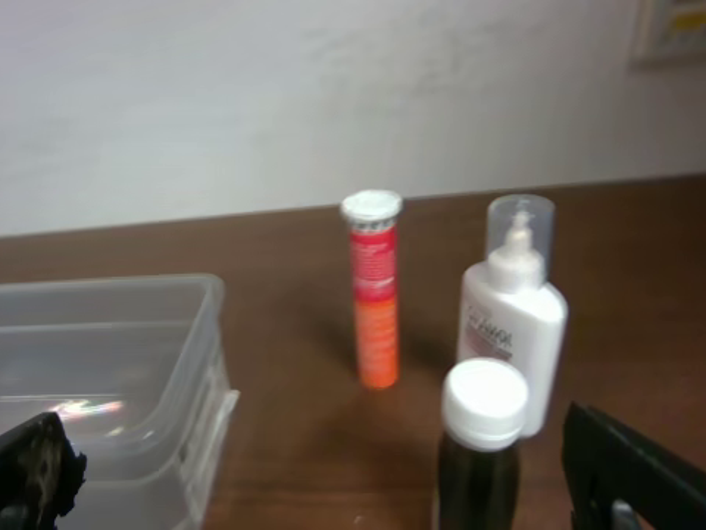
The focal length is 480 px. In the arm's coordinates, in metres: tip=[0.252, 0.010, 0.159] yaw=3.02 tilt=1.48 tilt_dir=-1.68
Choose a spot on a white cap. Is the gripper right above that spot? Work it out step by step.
White cap: at (484, 384)
Where the gripper would land: below the picture
Offset right in the picture: about 0.063 m
Offset up in the picture: about 0.067 m
Picture right, in the arm's axes = (cos(yaw), sin(yaw)) = (cos(3.02), sin(3.02)) = (-0.993, 0.121)
Picture up, in the arm's axes = (-sin(yaw), cos(yaw)) = (-0.121, -0.993)
Move = offset right * picture right + offset up * picture up = 0.063 * (-0.993, 0.121) + 0.067 * (-0.121, -0.993) = (-0.071, -0.059) m
Goal = tip + move = (0.252, 0.010) + (-0.071, -0.059) = (0.181, -0.049) m
Length of the move = sqrt((-0.071)^2 + (-0.059)^2) = 0.092 m
Lined up (within 0.02 m)? 0.092 >= 0.02, so no
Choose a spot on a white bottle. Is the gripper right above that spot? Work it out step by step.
White bottle: at (514, 308)
Where the gripper would land: below the picture
Offset right in the picture: about 0.102 m
Offset up in the picture: about 0.135 m
Picture right, in the arm's axes = (cos(yaw), sin(yaw)) = (cos(3.02), sin(3.02)) = (-0.993, 0.121)
Picture up, in the arm's axes = (-sin(yaw), cos(yaw)) = (-0.121, -0.993)
Move = offset right * picture right + offset up * picture up = 0.102 * (-0.993, 0.121) + 0.135 * (-0.121, -0.993) = (-0.118, -0.122) m
Goal = tip + move = (0.252, 0.010) + (-0.118, -0.122) = (0.134, -0.112) m
Length of the move = sqrt((-0.118)^2 + (-0.122)^2) = 0.170 m
Lined up (within 0.02 m)? 0.170 >= 0.02, so no
